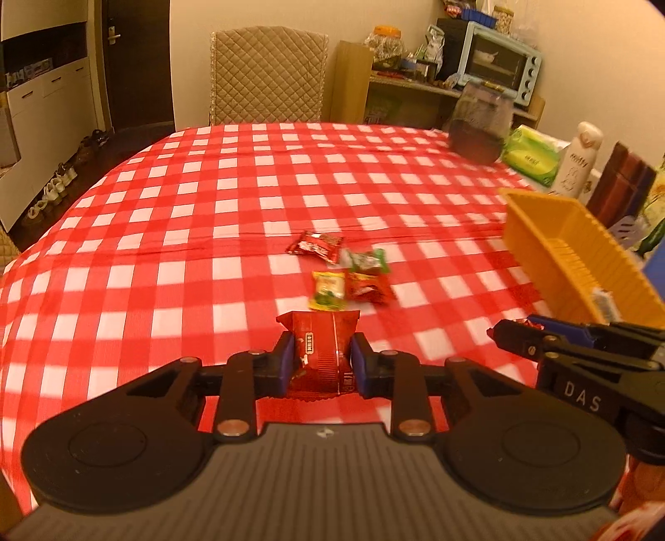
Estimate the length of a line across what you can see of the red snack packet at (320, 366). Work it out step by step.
Real size ≈ 4.1 cm
Edge pixels: (317, 310), (322, 398)
Size in pixels = √((322 − 317)² + (398 − 310)²) = 88 px
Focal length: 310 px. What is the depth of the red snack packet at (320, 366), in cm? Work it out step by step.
Depth = focal length × real size ÷ size in pixels = 310 × 4.1 ÷ 88 = 14.4 cm
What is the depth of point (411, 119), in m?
1.402
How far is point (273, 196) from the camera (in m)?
0.385
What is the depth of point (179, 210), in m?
0.349
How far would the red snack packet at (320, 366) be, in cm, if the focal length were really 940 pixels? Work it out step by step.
Depth = focal length × real size ÷ size in pixels = 940 × 4.1 ÷ 88 = 43.8 cm
